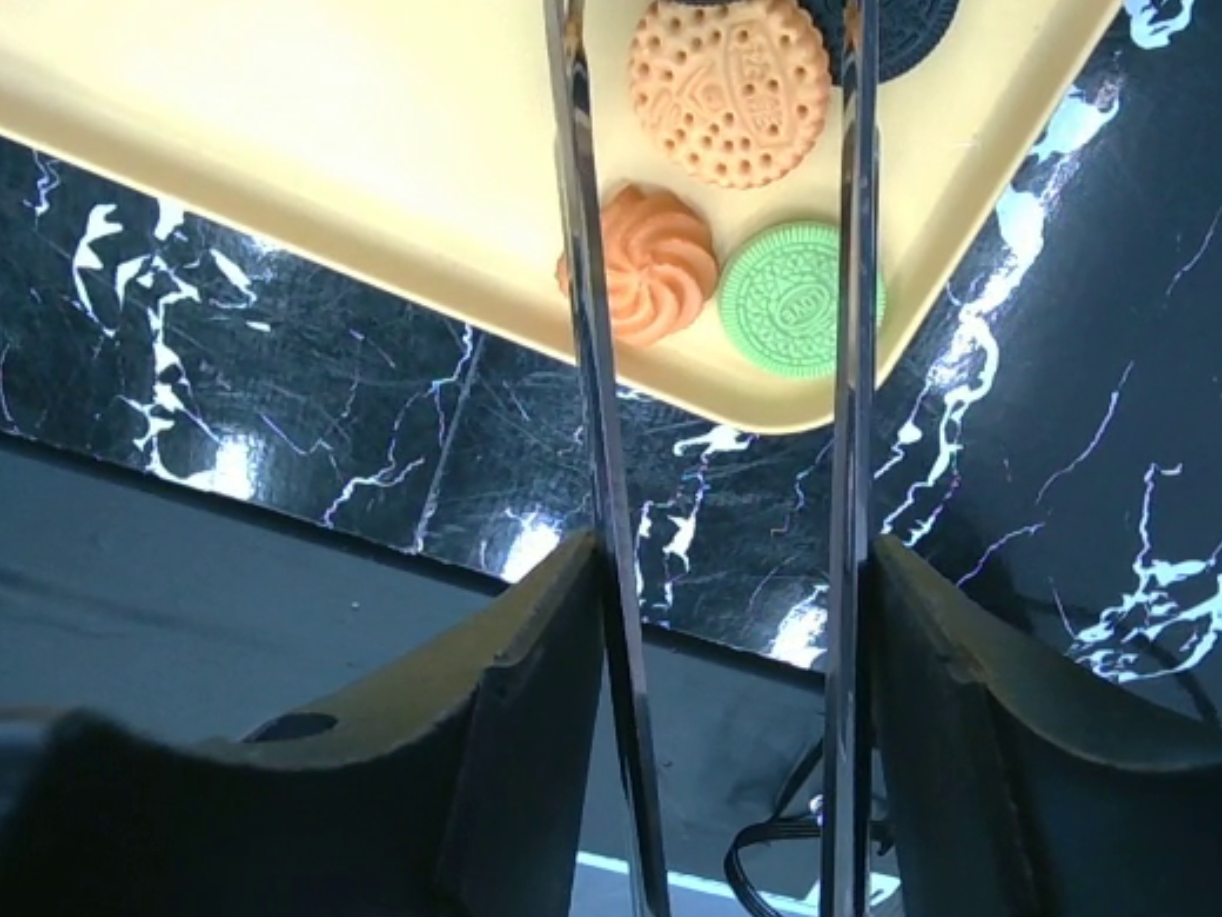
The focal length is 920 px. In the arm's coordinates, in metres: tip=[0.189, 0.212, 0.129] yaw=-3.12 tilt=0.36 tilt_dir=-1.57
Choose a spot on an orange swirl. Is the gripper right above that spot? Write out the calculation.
Orange swirl: pixel (656, 241)
Going straight down, the gripper lands at: (733, 303)
Error right in the picture ≈ -0.019 m
Error up in the picture ≈ 0.019 m
Picture right, in the arm's axes = (cos(yaw), sin(yaw)) = (cos(-3.12), sin(-3.12)) = (-1.000, -0.022)
Picture up, in the arm's axes = (-sin(yaw), cos(yaw)) = (0.022, -1.000)
Move = error right * picture right + error up * picture up = -0.019 * (-1.000, -0.022) + 0.019 * (0.022, -1.000) = (0.019, -0.019) m
Goal = tip + move = (0.189, 0.212) + (0.019, -0.019) = (0.208, 0.193) m
Length of the move = sqrt(0.019^2 + (-0.019)^2) = 0.027 m
Lined up (within 0.02 m)? 0.027 >= 0.02, so no
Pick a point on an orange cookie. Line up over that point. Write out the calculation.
Orange cookie: pixel (729, 76)
Going straight down, the gripper lands at: (733, 303)
Error right in the picture ≈ 0.000 m
Error up in the picture ≈ 0.060 m
Picture right, in the arm's axes = (cos(yaw), sin(yaw)) = (cos(-3.12), sin(-3.12)) = (-1.000, -0.022)
Picture up, in the arm's axes = (-sin(yaw), cos(yaw)) = (0.022, -1.000)
Move = error right * picture right + error up * picture up = 0.000 * (-1.000, -0.022) + 0.060 * (0.022, -1.000) = (0.001, -0.060) m
Goal = tip + move = (0.189, 0.212) + (0.001, -0.060) = (0.190, 0.152) m
Length of the move = sqrt(0.001^2 + (-0.060)^2) = 0.060 m
Lined up before moving (within 0.02 m)? 0.060 >= 0.02, so no
